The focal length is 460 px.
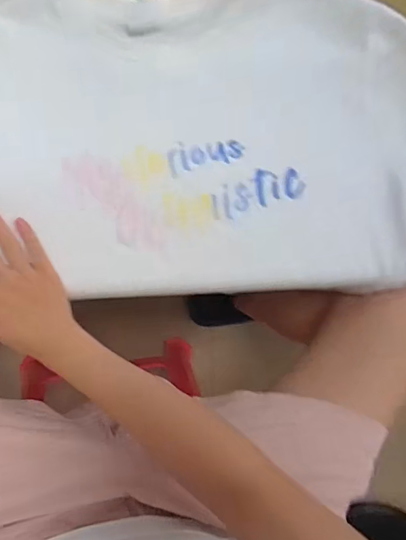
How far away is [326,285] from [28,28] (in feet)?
1.29

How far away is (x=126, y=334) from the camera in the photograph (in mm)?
957

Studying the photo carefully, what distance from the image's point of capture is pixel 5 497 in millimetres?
397

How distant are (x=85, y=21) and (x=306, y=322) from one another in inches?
17.37

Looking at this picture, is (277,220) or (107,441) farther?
(277,220)

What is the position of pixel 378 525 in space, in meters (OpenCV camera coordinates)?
(0.397, 0.611, 1.111)

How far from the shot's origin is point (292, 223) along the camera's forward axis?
1.643ft

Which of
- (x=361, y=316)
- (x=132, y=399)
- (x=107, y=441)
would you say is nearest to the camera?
(x=132, y=399)

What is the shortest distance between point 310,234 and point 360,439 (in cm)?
22.1

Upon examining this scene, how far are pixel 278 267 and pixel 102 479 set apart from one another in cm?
28.3

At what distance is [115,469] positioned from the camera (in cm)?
43.3

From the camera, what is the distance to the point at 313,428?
49.1 cm

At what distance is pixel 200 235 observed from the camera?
0.48 metres

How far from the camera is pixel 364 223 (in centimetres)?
50.8

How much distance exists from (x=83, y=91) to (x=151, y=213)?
141 mm

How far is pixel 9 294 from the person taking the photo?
42.0 centimetres

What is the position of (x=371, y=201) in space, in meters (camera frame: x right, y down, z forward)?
(0.158, -0.062, 0.508)

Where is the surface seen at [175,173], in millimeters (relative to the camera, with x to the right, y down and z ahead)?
(-33, -90, 469)

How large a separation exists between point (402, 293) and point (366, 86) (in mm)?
221

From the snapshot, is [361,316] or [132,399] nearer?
[132,399]

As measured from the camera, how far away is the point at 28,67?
17.54 inches

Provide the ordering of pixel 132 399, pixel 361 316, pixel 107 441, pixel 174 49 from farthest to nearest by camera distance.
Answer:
1. pixel 361 316
2. pixel 174 49
3. pixel 107 441
4. pixel 132 399
